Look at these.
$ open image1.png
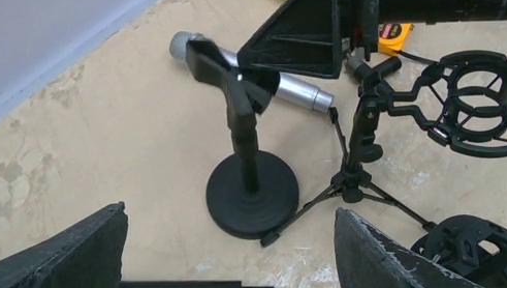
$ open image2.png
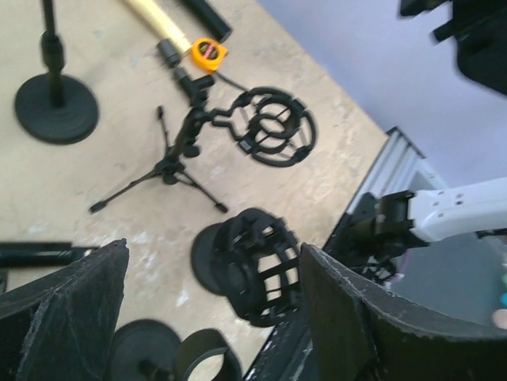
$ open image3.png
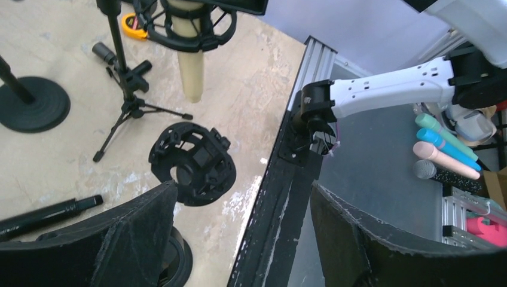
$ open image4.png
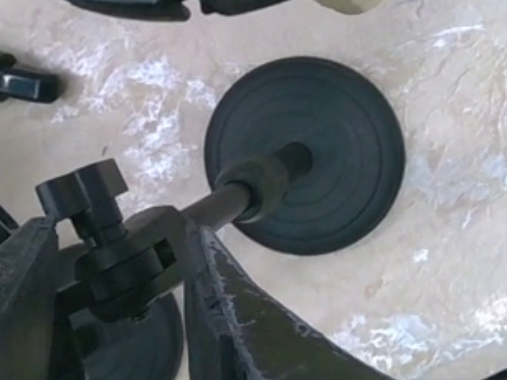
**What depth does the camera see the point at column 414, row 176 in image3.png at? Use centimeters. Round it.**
Around 71 cm.

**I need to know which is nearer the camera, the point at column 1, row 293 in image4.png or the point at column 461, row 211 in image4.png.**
The nearer one is the point at column 1, row 293 in image4.png.

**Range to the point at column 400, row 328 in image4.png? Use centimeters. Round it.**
The camera is 41 cm from the point at column 400, row 328 in image4.png.

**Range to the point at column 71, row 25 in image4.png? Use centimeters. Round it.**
That's 43 cm.

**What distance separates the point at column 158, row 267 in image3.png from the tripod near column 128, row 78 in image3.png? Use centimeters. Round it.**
My estimate is 35 cm.

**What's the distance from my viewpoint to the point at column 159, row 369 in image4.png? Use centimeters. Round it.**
Its depth is about 43 cm.

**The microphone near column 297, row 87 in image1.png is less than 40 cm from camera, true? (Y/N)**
N.

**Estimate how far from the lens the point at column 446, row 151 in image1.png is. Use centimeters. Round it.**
Estimated at 55 cm.

